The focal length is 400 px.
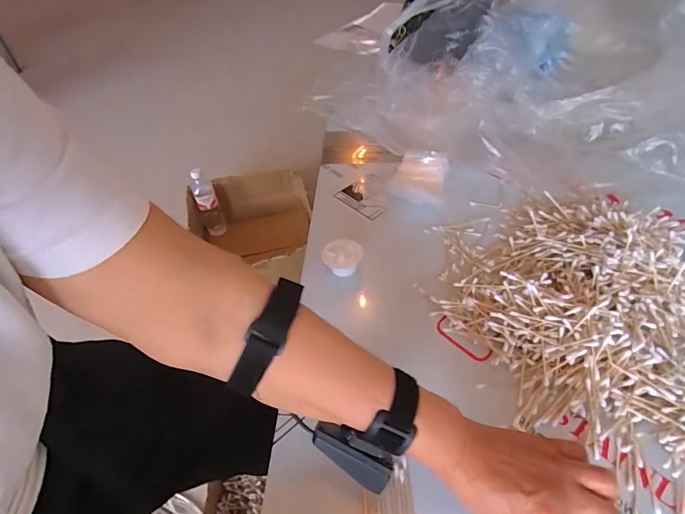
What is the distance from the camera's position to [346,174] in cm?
71.0

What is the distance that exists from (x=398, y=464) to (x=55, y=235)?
33.3 cm

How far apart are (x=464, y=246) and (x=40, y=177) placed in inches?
19.35

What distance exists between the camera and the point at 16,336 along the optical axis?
19.8cm

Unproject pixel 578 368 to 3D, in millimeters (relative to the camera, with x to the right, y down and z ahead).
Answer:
(236, 112, 401)

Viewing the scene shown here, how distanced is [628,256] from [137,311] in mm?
496

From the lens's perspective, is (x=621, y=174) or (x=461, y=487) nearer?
(x=461, y=487)

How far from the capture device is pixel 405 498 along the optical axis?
35.6 cm

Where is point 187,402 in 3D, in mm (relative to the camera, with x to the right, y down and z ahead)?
(-174, 163, 448)

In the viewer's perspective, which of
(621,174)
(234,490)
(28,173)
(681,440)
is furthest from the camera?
(234,490)

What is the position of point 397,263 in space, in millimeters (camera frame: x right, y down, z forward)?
(77, 9, 557)

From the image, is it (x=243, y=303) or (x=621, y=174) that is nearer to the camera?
(x=243, y=303)

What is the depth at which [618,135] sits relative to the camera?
63.0 centimetres

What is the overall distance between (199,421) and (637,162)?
69.6 centimetres

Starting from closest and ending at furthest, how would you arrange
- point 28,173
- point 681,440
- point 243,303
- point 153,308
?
point 28,173
point 153,308
point 243,303
point 681,440

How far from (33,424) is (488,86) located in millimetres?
810

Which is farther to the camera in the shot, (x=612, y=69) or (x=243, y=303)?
(x=612, y=69)

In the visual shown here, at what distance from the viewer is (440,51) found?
2.540ft

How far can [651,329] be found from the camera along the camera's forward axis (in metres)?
0.430

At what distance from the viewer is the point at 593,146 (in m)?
0.633

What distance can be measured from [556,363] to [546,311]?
5.6 centimetres

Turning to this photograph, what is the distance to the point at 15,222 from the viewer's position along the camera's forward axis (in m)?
0.182

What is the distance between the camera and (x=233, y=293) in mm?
256
